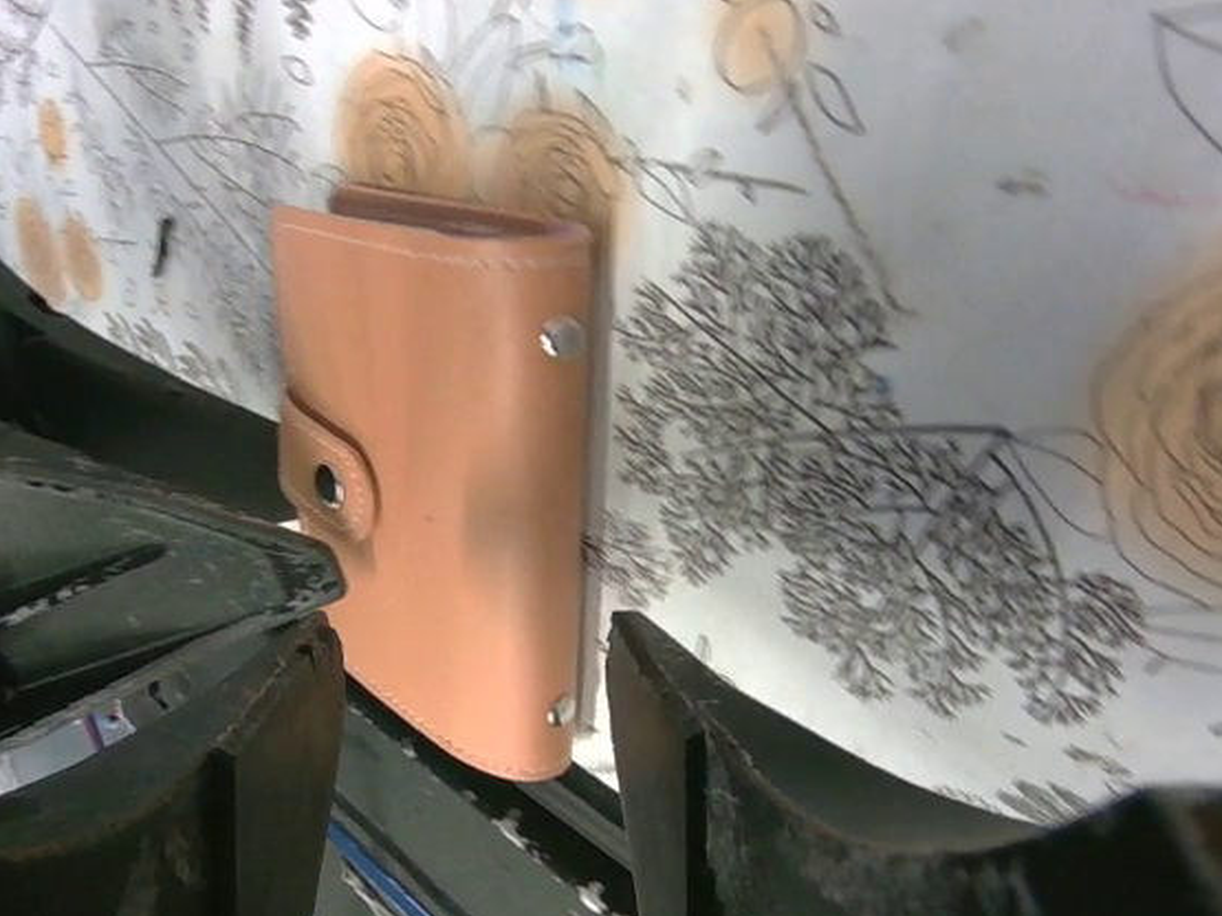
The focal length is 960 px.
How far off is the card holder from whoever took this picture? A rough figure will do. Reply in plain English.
The card holder sits about 15 centimetres away.
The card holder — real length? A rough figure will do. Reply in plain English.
I'd put the card holder at 11 centimetres.
